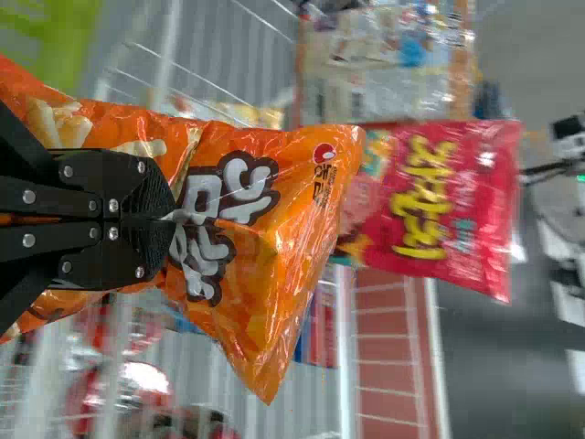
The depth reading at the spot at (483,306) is 2.97 metres.
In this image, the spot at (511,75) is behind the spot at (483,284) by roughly 1.50 metres.
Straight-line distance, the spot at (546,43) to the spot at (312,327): 1.90 metres.
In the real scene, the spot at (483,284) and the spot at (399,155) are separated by 0.15 metres, point to point.
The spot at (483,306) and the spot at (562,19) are 2.18 metres apart.
